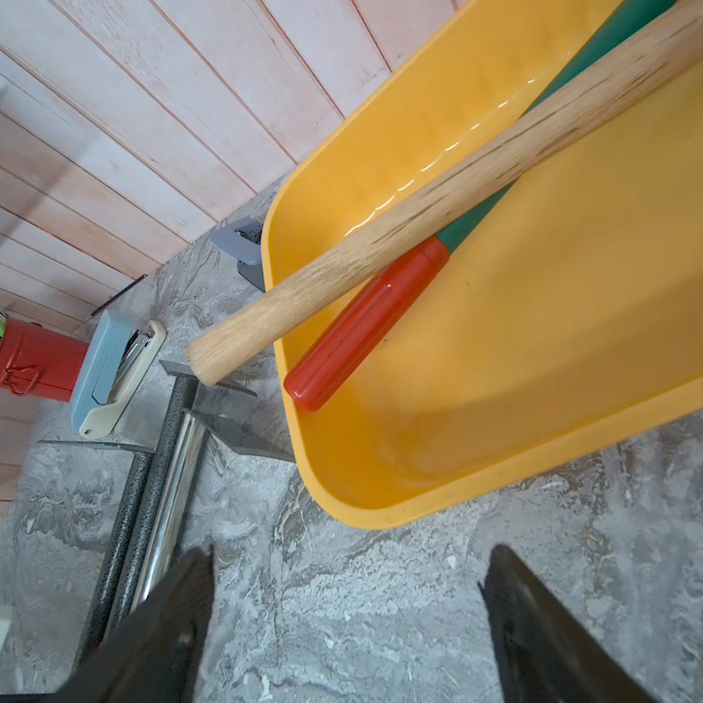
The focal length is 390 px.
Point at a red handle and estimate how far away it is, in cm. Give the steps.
Pixel: (355, 333)
Edge pixels: (294, 401), (438, 239)
Size in pixels = √((438 - 294)² + (401 - 239)²) = 217 px
True size ≈ 11.1 cm
Distance = focal length × true size / size in pixels = 390 × 11.1 / 217 = 19.9 cm
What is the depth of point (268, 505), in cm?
30.9
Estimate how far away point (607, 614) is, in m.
0.172
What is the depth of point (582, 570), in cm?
18.2
